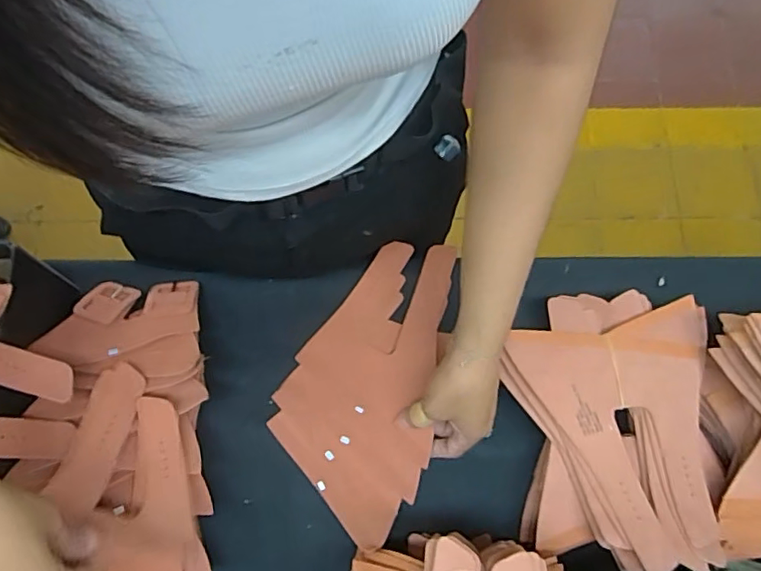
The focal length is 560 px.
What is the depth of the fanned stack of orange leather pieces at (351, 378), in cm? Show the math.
Endpoints: (399, 242), (361, 551)
Actual size ≈ 29.3 cm
Size in pixels = √((399 - 361)² + (551 - 242)²) = 311 px
Distance from the camera = focal length · actual size / size in pixels = 560 · 29.3 / 311 = 52.8 cm
